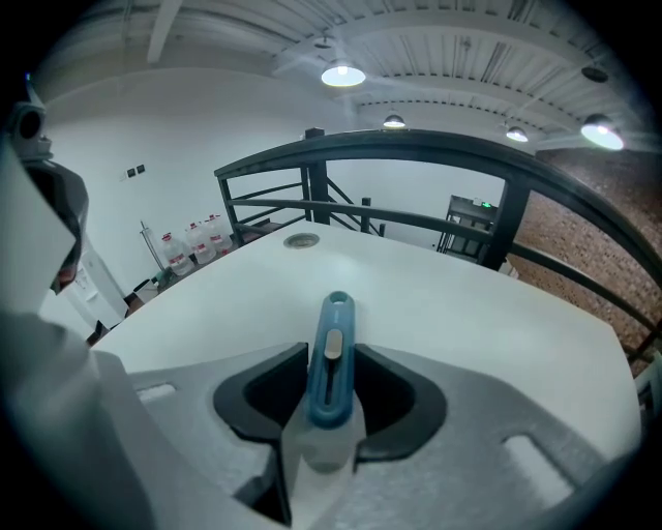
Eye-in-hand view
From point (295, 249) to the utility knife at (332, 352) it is 19.0 centimetres.
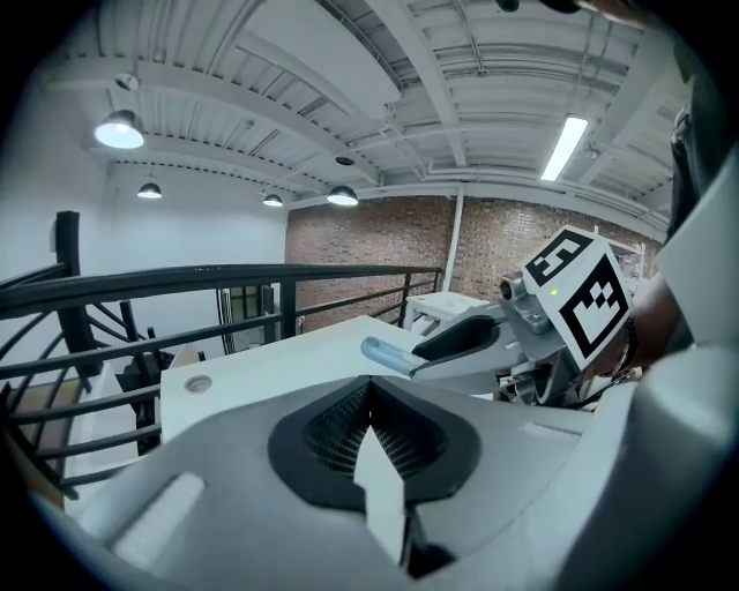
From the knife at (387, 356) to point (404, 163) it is 412.1 centimetres.
